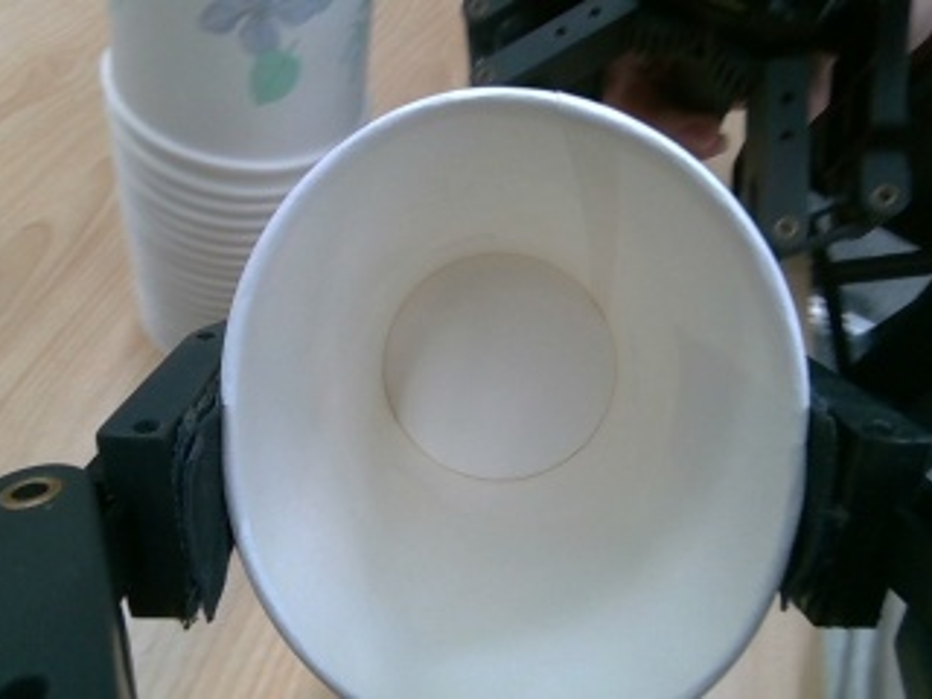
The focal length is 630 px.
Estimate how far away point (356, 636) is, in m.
0.080
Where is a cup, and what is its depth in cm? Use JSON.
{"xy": [508, 380], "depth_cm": 11.7}
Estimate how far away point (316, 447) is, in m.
0.093
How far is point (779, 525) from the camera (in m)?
0.073
